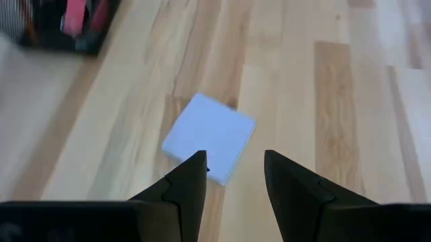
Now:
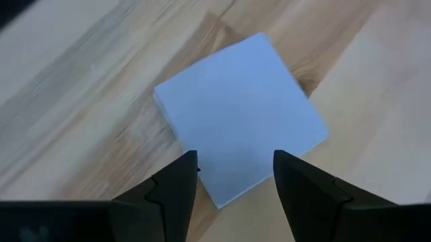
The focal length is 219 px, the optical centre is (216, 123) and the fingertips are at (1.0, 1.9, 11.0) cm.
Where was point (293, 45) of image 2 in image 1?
[216, 89]
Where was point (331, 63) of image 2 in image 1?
[239, 87]
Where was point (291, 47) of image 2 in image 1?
[215, 89]
